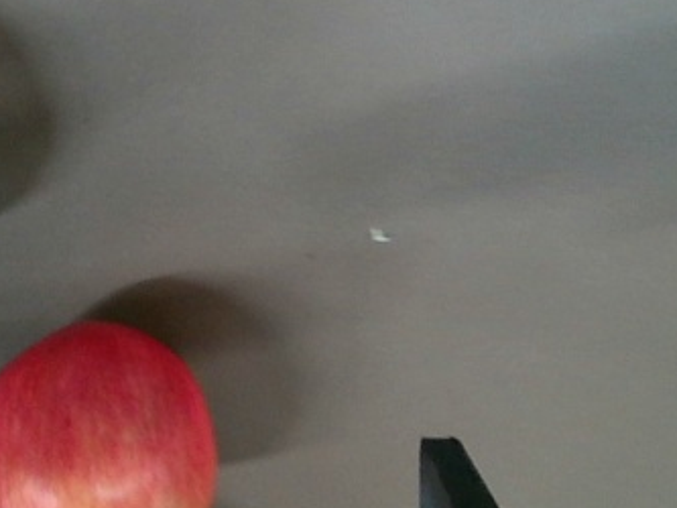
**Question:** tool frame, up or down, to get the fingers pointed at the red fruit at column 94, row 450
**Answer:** Go down.

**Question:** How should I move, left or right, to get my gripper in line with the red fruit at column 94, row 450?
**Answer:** Left, I think.

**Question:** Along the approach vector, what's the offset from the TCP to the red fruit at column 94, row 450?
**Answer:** 57 millimetres forward.

